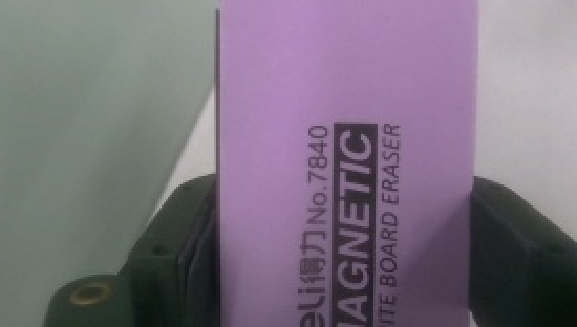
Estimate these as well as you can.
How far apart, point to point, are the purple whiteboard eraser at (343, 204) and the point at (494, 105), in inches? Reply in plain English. The point at (494, 105) lies at a distance from the purple whiteboard eraser at (343, 204) of about 5.2 inches.
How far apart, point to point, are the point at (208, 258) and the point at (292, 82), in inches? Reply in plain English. The point at (292, 82) lies at a distance from the point at (208, 258) of about 1.3 inches.
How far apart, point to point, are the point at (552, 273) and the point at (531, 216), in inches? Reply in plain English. The point at (531, 216) lies at a distance from the point at (552, 273) of about 0.5 inches.
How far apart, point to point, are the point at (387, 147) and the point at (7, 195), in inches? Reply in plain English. The point at (7, 195) lies at a distance from the point at (387, 147) of about 3.9 inches.
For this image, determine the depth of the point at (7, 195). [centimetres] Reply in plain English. Measured from the camera, the point at (7, 195) is 11.9 centimetres away.
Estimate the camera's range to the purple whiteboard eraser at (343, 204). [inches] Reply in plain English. The camera sees the purple whiteboard eraser at (343, 204) at a depth of 3.2 inches.
